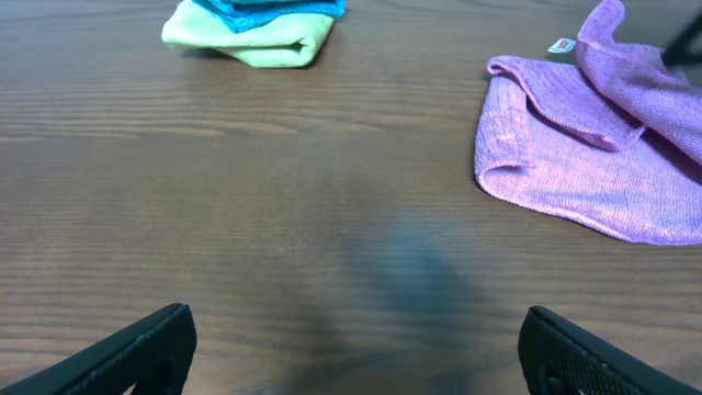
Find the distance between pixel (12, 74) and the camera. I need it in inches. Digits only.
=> 14.4
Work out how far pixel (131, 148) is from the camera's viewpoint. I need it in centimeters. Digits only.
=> 29.9
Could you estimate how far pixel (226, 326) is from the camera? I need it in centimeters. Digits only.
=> 20.9
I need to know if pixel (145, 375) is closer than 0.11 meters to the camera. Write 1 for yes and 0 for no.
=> 1
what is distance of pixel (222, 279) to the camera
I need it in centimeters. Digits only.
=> 22.8
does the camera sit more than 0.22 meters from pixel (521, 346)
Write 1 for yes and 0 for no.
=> 0
